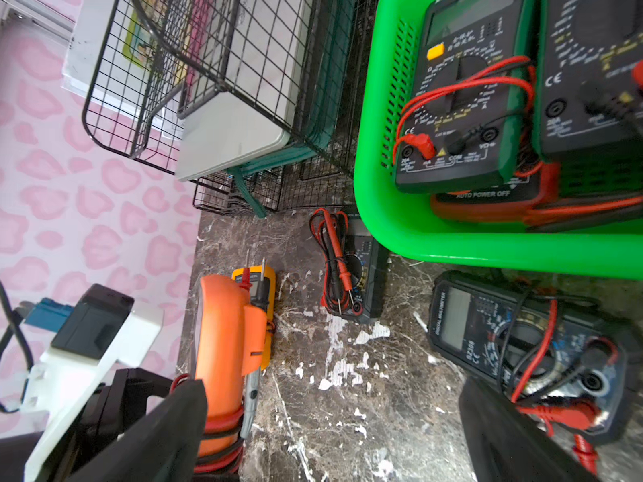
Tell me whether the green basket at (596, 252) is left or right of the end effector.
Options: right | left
right
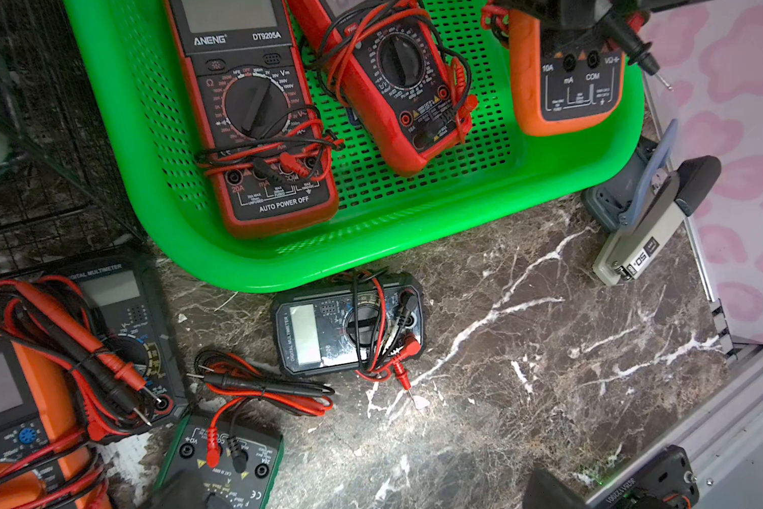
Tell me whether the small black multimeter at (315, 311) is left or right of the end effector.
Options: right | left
left
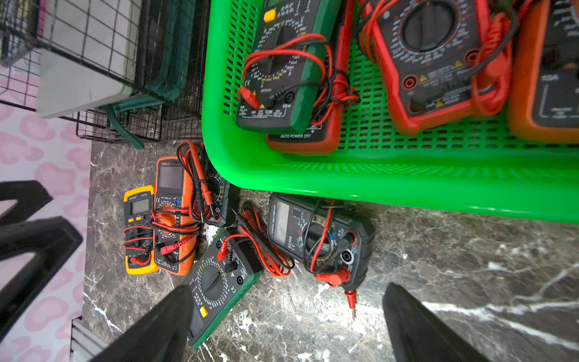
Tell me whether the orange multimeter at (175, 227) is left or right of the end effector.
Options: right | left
left
